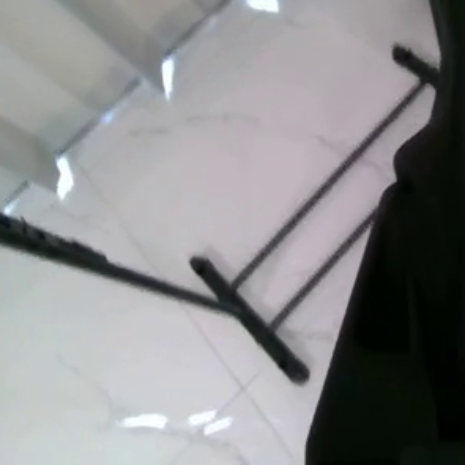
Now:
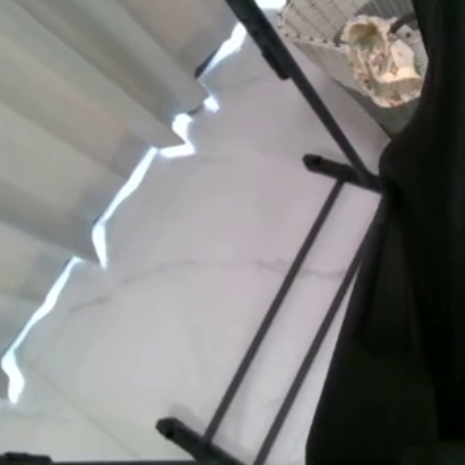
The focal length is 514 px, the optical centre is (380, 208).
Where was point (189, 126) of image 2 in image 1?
out of view
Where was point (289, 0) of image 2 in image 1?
out of view
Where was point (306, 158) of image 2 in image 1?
[396, 48]
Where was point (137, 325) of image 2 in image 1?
[189, 164]
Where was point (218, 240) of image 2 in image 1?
[285, 105]
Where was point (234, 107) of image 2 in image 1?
out of view
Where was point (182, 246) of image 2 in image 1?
[248, 101]
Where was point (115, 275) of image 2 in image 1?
[178, 110]
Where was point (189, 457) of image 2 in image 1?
[213, 296]
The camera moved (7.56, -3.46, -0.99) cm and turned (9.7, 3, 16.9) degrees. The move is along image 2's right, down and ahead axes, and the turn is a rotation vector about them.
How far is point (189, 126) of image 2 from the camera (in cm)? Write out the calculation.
Same point in image 1: out of view, so can't triangulate
Estimated depth ≈ 156.7 cm
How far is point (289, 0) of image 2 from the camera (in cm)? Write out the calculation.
Same point in image 1: out of view, so can't triangulate
Estimated depth ≈ 100.8 cm
